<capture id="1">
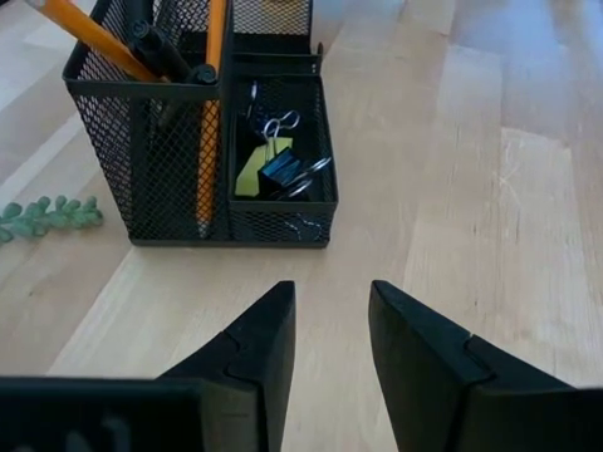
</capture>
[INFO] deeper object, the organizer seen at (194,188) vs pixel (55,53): pixel (55,53)
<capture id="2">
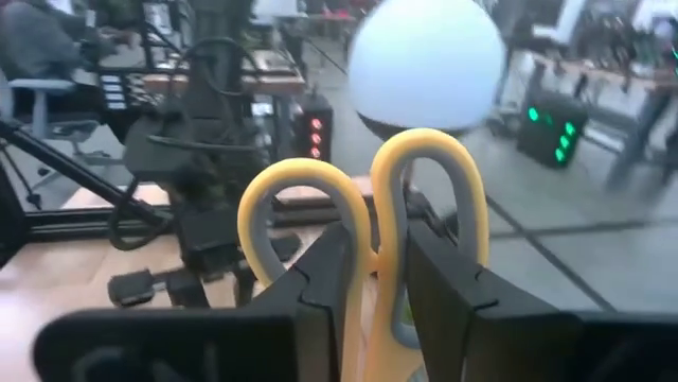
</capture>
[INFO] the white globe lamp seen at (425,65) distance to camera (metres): 0.404
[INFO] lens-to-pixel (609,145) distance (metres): 2.878
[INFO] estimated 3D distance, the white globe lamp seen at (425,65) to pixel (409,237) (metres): 0.355
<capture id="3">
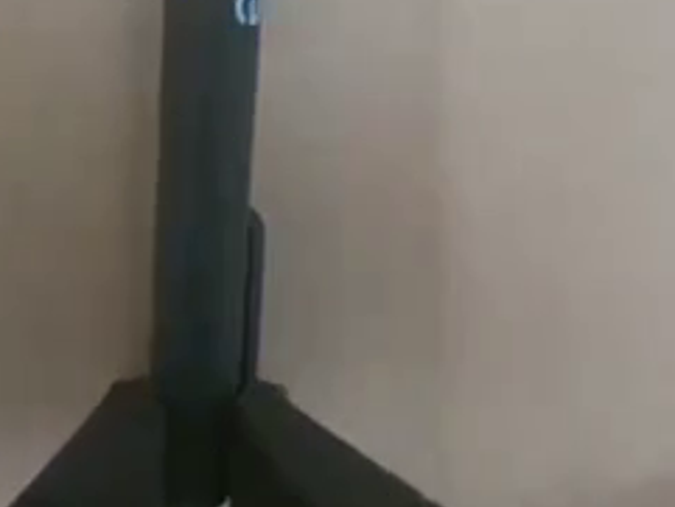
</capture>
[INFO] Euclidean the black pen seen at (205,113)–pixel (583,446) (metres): 0.068
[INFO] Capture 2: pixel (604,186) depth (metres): 2.692
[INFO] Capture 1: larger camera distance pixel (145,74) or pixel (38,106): pixel (38,106)
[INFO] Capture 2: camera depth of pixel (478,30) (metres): 0.408
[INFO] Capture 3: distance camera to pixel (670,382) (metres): 0.129
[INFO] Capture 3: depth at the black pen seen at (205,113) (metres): 0.091
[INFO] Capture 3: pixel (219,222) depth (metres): 0.094
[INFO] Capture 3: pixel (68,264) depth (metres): 0.096
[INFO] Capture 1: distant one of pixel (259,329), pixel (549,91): pixel (549,91)
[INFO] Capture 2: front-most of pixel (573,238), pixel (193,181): pixel (193,181)
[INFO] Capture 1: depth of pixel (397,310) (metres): 0.085
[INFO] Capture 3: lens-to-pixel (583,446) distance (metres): 0.127
